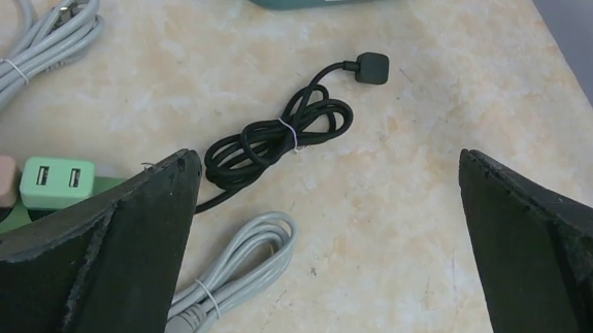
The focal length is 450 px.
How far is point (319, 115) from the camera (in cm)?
48.2
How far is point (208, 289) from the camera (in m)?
0.35
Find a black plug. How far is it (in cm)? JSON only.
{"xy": [370, 67], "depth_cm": 49.9}
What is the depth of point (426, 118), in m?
0.56
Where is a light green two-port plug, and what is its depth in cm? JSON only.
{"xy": [58, 177], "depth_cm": 28.0}
